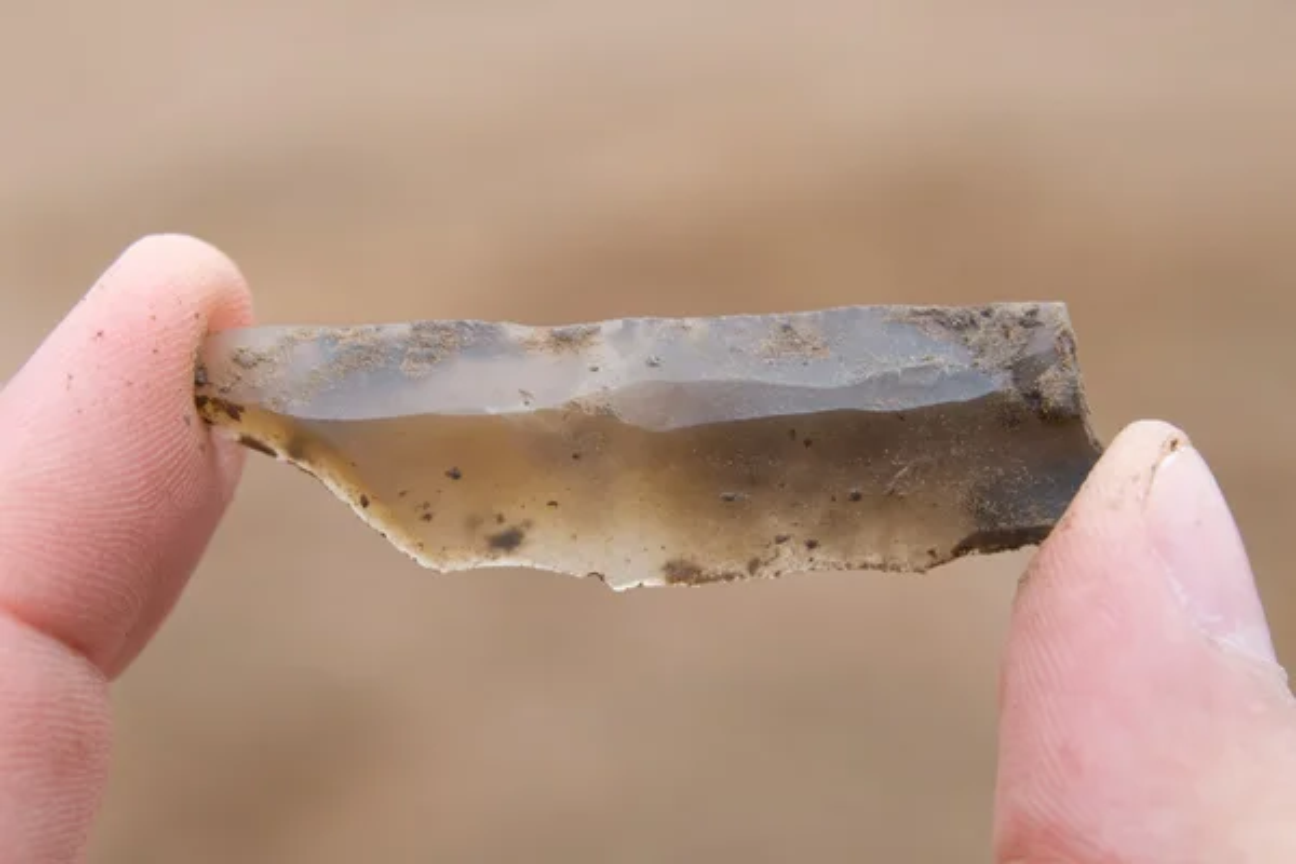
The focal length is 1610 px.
Input: I need the width of the chipped stone flake. Use a full sentence.
Output: The chipped stone flake has a width of 17 millimetres.
Input: The chipped stone flake — real length? Use a full sentence.
Output: The physical length of the chipped stone flake comes to roughly 61 millimetres.
Input: How far is the chipped stone flake from where the picture was taken? Use a full sentence.
Output: The distance between the lens and the chipped stone flake is 109 millimetres.
